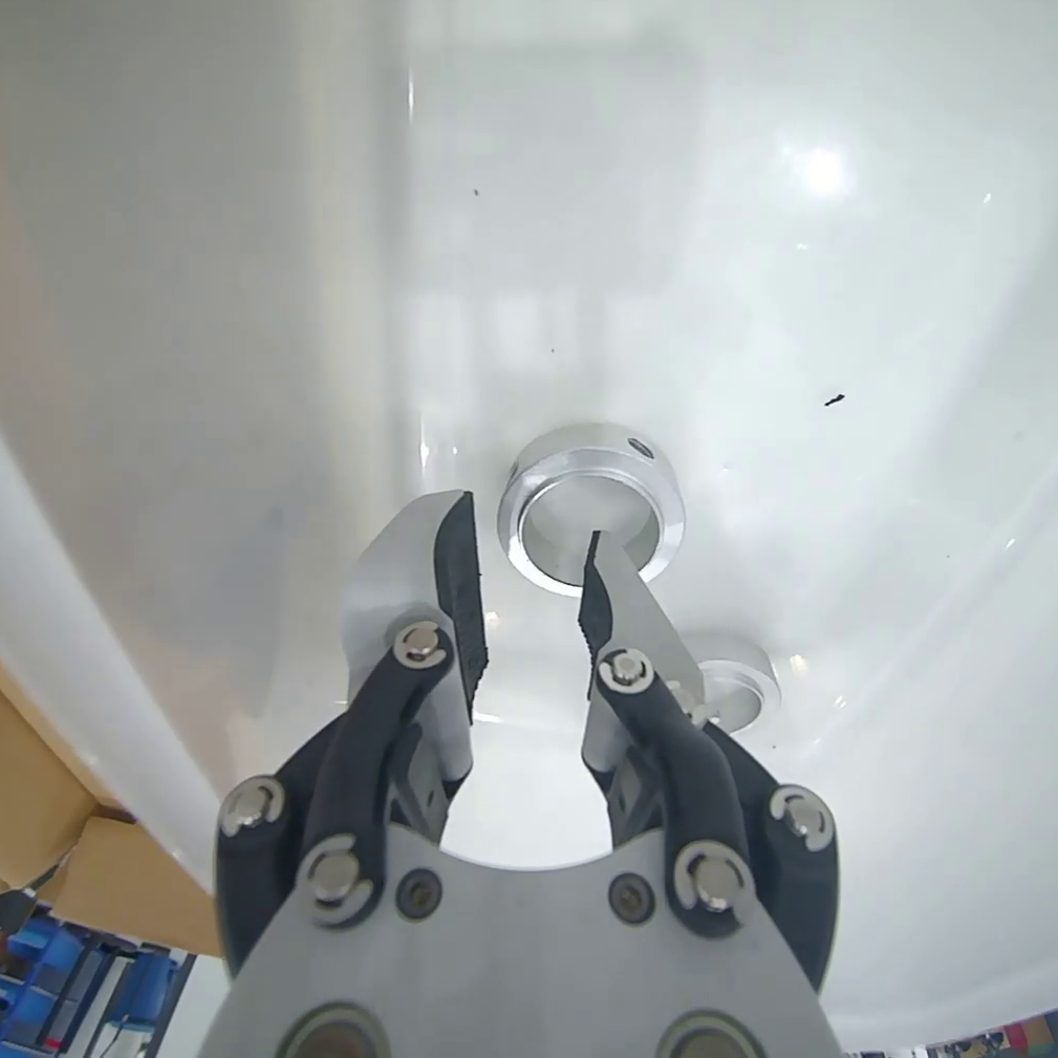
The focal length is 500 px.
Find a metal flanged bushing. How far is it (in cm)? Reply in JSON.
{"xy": [580, 479], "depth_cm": 13.6}
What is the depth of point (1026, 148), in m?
0.086
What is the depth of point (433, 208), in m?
0.102
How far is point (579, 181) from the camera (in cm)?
9.8
